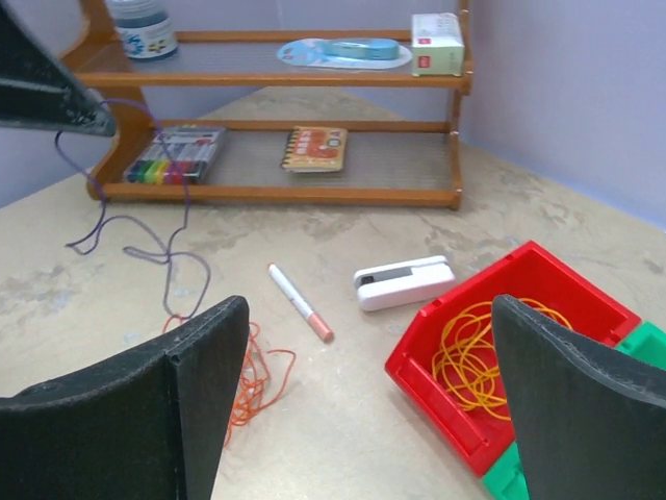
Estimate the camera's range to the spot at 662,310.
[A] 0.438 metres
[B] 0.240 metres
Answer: [A]
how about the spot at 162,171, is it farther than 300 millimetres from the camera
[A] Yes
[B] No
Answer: [A]
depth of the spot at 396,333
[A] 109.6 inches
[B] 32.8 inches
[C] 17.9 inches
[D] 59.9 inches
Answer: [C]
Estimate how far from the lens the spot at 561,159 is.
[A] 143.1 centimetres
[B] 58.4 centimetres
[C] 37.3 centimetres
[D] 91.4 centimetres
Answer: [B]
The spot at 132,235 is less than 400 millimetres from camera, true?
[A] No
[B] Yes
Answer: [A]
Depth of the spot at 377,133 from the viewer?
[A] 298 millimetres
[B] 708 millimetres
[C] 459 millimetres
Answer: [B]
